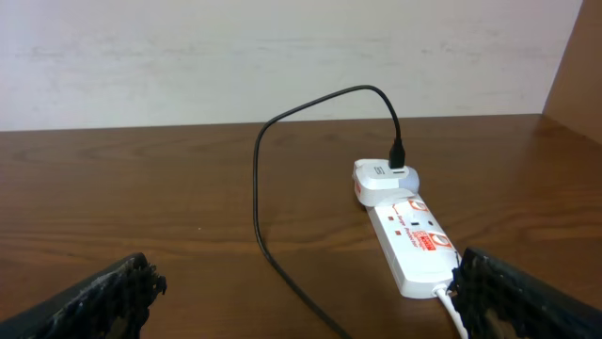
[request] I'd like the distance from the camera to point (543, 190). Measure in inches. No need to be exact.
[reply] The camera is 16 in from point (543, 190).
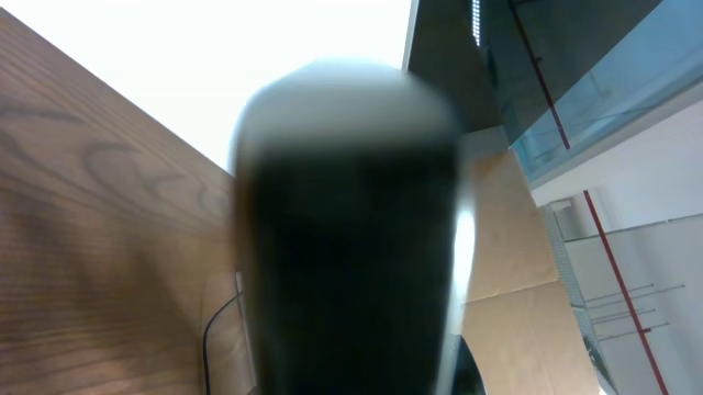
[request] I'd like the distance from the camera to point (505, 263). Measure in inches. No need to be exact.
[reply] The camera is 42 in from point (505, 263).
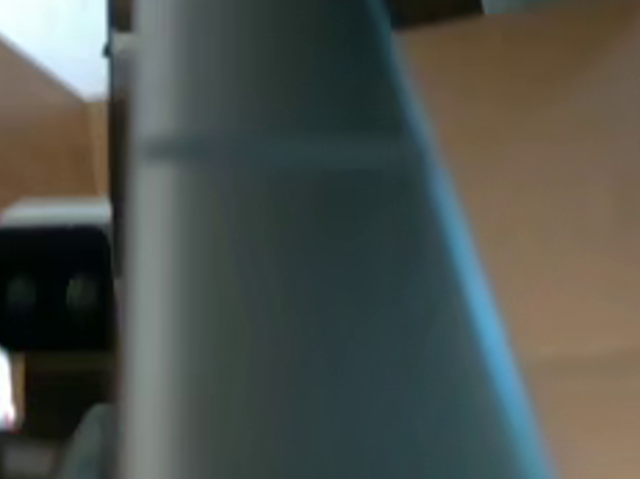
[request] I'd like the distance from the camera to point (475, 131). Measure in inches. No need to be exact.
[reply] The camera is 44 in from point (475, 131).
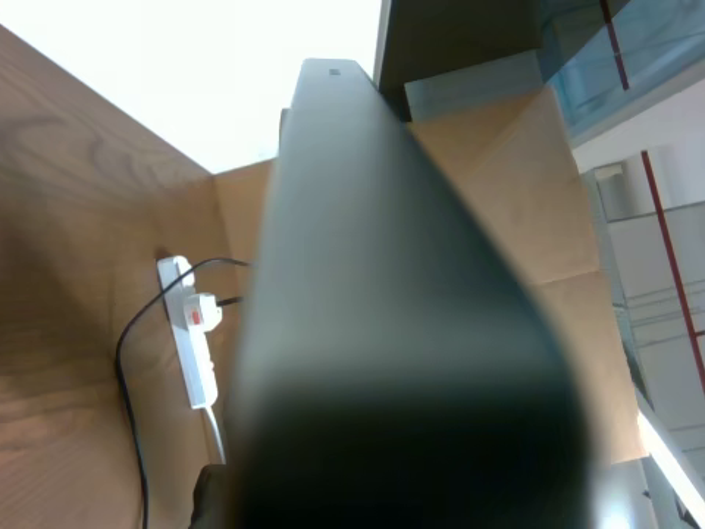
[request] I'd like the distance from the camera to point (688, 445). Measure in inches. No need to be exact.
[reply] The camera is 130 in from point (688, 445).
